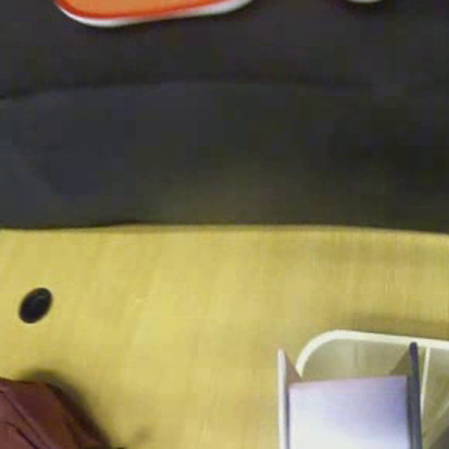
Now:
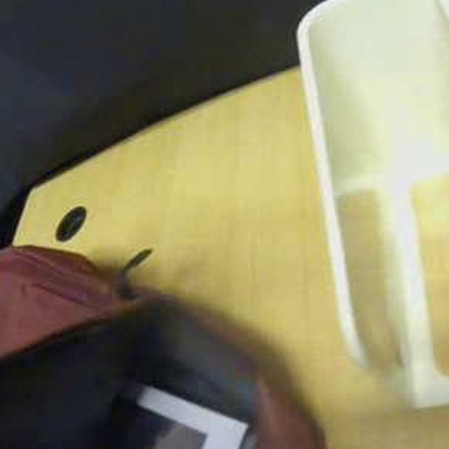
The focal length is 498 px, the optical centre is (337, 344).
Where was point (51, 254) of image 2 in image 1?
[24, 396]
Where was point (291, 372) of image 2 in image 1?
out of view
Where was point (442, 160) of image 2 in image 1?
hidden
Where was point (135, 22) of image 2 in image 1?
[150, 172]
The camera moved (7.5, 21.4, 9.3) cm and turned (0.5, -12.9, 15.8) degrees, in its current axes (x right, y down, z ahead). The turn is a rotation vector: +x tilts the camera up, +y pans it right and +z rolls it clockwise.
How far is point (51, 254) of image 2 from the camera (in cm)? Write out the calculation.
Same point in image 1: (24, 396)
Lens distortion: too large to triangulate
Depth by eye: about 37.5 cm
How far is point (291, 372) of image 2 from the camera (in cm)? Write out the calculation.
Same point in image 1: out of view, so can't triangulate
Depth by eye: about 37.1 cm
